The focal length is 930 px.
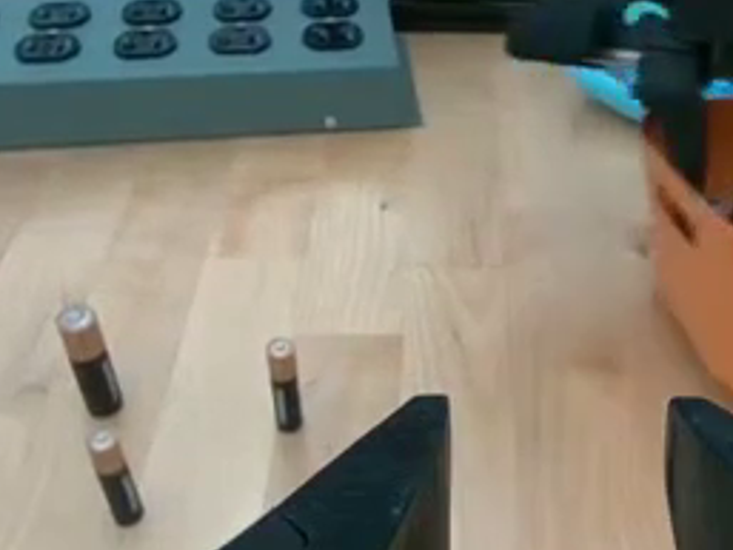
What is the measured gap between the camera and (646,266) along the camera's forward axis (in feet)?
1.41

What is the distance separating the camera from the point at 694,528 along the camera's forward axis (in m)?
0.09

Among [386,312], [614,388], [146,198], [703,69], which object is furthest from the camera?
[146,198]

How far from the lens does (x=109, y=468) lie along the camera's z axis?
32.0 centimetres

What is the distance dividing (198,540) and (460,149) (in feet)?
0.87

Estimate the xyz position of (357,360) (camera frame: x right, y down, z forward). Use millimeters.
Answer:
(-2, 36, 392)

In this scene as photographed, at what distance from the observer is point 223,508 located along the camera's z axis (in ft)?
1.12

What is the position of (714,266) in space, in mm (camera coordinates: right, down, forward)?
(130, -3, 332)

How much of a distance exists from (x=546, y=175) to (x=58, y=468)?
0.904ft

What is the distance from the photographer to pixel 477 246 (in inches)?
17.56

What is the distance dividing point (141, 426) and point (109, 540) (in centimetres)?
5.1

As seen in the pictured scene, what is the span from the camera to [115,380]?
37.5 cm

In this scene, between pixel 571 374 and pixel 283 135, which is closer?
pixel 571 374

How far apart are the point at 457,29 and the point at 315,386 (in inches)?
12.56

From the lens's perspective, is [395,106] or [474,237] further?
[395,106]

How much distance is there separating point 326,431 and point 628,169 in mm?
232

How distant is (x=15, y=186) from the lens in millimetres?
498

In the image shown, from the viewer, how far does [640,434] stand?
0.35 m

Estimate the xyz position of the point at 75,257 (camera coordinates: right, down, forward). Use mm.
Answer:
(-133, -8, 452)

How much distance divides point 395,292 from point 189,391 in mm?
101

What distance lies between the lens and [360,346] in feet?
1.31

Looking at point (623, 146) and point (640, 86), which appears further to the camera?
point (623, 146)

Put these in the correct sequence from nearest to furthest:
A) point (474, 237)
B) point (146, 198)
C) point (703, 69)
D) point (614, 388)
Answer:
point (703, 69) < point (614, 388) < point (474, 237) < point (146, 198)
